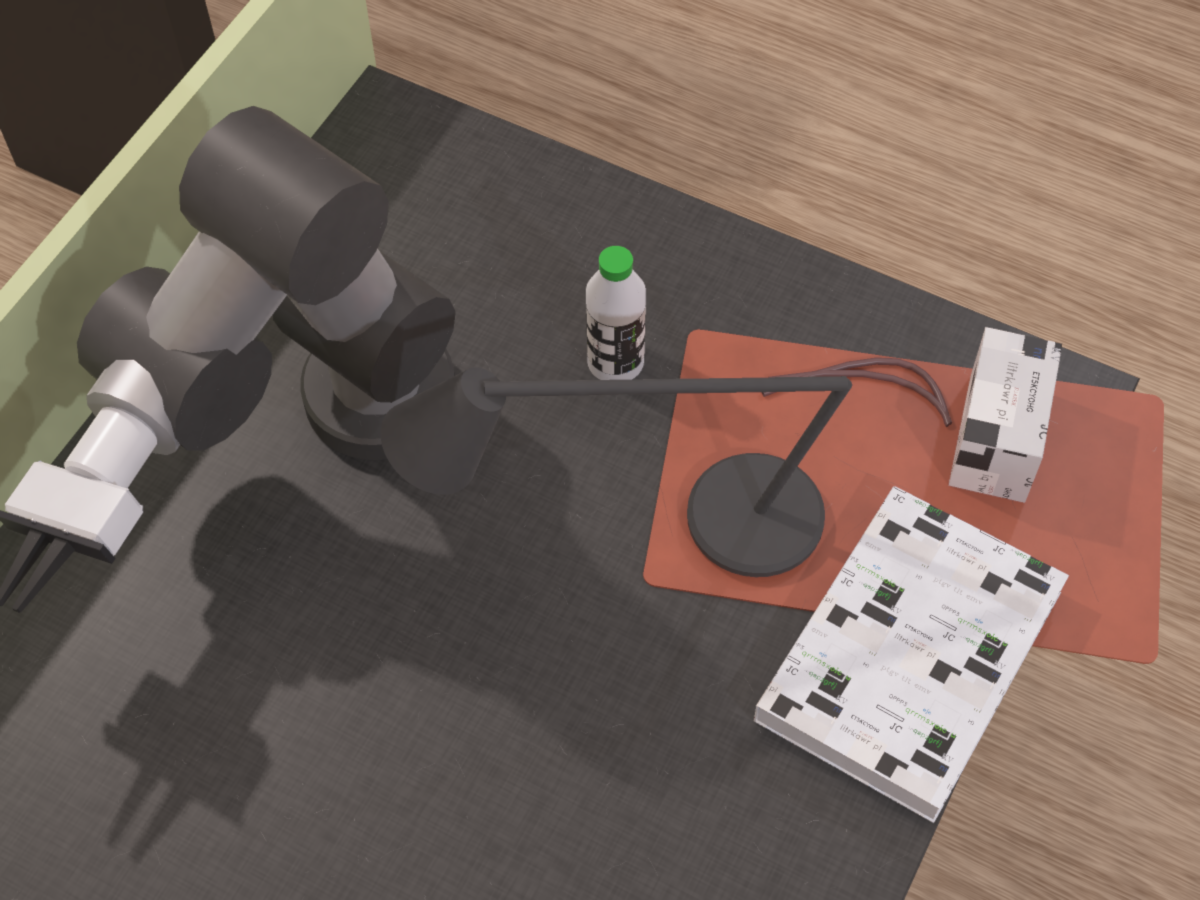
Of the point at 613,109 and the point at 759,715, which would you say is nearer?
the point at 759,715

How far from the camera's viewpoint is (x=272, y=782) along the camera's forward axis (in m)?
1.529

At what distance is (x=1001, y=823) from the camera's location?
7.466 feet

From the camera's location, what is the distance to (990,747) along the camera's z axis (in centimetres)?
232.8

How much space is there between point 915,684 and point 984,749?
0.847 metres

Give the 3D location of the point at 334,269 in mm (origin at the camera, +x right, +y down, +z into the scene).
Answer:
(-205, -140, 1409)

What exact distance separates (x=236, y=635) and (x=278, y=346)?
0.307 metres

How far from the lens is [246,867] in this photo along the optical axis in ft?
4.892

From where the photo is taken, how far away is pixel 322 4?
180.0cm

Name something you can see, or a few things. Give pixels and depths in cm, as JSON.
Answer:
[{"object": "book", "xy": [911, 652], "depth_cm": 154.7}, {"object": "bottle", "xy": [615, 317], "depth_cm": 164.0}]

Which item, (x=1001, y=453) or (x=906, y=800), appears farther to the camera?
(x=1001, y=453)

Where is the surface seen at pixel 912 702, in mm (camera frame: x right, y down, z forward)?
(261, 211, 1523)

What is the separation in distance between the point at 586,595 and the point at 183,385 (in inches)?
15.77

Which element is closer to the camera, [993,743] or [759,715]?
[759,715]

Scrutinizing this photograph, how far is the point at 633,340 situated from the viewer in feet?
5.514

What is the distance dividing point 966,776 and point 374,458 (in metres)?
1.003

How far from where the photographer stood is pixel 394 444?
143.9 cm

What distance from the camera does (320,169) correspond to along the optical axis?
4.483ft
